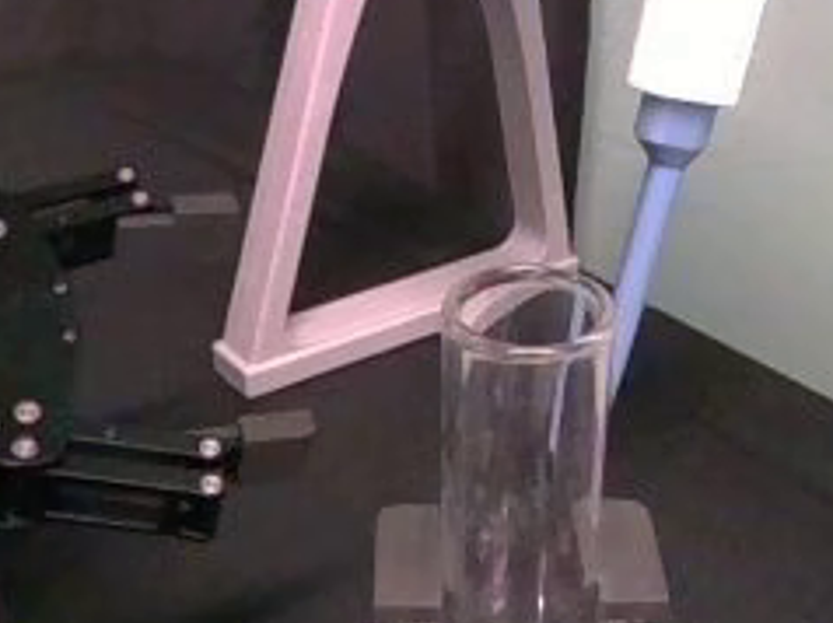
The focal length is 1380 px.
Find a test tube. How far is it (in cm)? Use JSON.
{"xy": [523, 327], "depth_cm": 14.3}
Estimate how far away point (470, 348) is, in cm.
14.0
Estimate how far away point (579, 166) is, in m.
0.979
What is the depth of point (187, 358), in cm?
52.5
